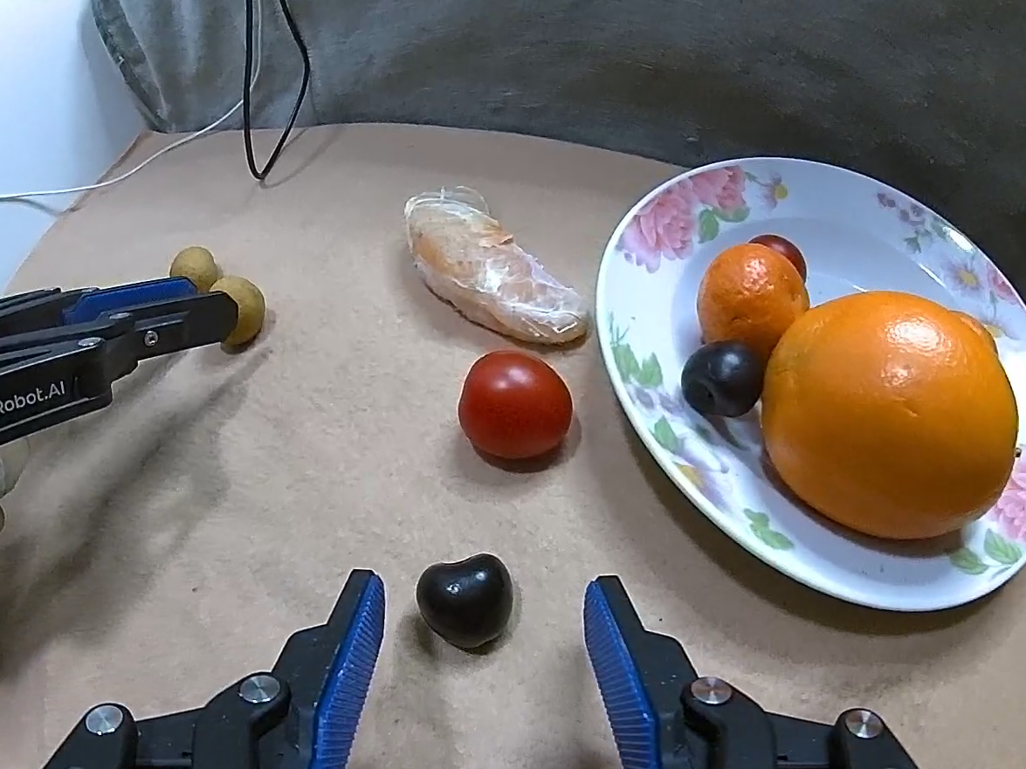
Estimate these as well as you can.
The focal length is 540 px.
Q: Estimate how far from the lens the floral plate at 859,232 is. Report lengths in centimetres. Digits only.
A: 16.4
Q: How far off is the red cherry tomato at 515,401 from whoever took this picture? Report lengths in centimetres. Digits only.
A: 14.5
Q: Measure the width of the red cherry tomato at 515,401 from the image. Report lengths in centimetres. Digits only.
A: 3.1
